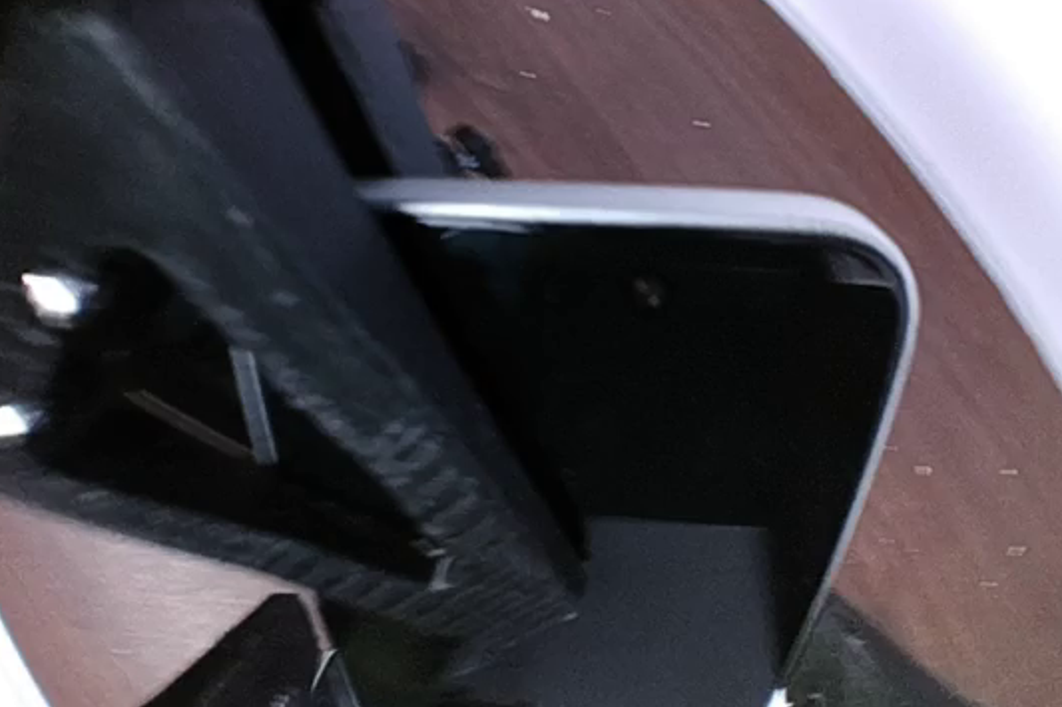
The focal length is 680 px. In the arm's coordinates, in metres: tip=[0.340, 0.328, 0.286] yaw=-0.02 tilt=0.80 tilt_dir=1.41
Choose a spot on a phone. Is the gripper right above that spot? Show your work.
Phone: pixel (684, 355)
Spot straight below the gripper: (478, 557)
Gap right in the image ≈ 0.009 m
Gap up in the image ≈ 0.034 m
Image right, in the arm's axes = (cos(yaw), sin(yaw)) = (cos(-0.02), sin(-0.02)) = (1.000, -0.020)
Image up, in the arm's axes = (-sin(yaw), cos(yaw)) = (0.020, 1.000)
Move = gap right * image right + gap up * image up = 0.009 * (1.000, -0.020) + 0.034 * (0.020, 1.000) = (0.010, 0.034) m
New position = tip + move = (0.340, 0.328) + (0.010, 0.034) = (0.350, 0.362) m
Distance to move = sqrt(0.010^2 + 0.034^2) = 0.035 m
Lined up (within 0.02 m)? 0.035 >= 0.02, so no
